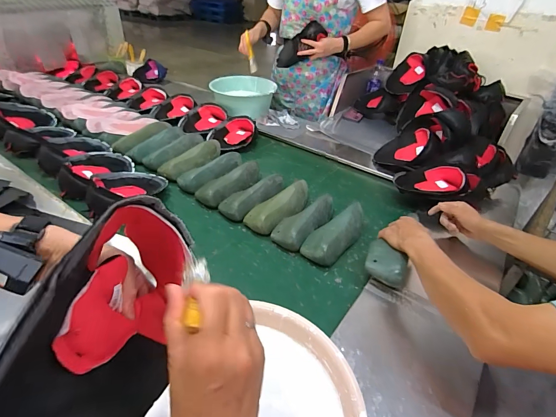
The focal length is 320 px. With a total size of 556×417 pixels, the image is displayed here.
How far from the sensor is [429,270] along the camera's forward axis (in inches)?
22.94

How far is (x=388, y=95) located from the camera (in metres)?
1.59

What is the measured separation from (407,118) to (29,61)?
6.541 ft

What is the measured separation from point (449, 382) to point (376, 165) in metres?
0.82

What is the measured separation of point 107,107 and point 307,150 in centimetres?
89.4

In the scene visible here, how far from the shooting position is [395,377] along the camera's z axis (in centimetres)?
55.6

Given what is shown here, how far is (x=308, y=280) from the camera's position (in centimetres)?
76.8

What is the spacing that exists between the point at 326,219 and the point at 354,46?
909 millimetres

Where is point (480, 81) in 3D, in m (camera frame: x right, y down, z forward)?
(0.848, -0.529, 1.345)

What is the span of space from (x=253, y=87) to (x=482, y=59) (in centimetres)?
105.5

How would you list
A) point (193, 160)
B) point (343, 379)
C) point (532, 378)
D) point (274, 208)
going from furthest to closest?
point (193, 160)
point (274, 208)
point (532, 378)
point (343, 379)

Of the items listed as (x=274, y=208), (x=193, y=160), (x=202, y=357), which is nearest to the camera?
(x=202, y=357)

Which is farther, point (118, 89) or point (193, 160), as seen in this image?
point (118, 89)

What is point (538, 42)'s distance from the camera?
51.89 inches

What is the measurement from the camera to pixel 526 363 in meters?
0.43

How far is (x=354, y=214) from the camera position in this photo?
2.840ft

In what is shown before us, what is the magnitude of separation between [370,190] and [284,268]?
0.46 meters

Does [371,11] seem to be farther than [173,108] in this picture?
No

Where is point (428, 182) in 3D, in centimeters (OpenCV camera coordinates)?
(50.2, -8.6, 107.3)

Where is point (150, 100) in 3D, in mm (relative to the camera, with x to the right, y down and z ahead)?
(-648, -547, 1630)

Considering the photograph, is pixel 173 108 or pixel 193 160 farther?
pixel 173 108

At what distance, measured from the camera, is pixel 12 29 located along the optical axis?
1.65 m

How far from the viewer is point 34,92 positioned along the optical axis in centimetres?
153.1
